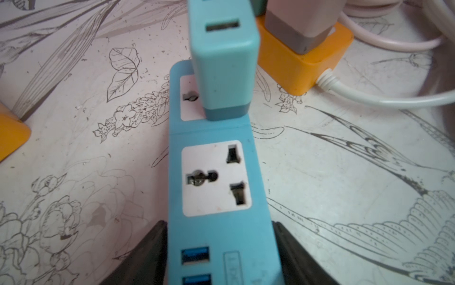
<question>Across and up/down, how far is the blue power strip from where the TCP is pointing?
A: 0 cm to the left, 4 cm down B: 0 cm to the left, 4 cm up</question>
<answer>B: 0 cm to the left, 4 cm up</answer>
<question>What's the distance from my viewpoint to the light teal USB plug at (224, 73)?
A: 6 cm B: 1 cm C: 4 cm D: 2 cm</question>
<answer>A: 6 cm</answer>
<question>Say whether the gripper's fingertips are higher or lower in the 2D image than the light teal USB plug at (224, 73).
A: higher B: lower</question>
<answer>B: lower</answer>
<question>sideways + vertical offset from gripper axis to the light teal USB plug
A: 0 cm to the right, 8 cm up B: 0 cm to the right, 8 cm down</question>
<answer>A: 0 cm to the right, 8 cm up</answer>
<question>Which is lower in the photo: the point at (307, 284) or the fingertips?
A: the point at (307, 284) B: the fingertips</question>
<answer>A: the point at (307, 284)</answer>
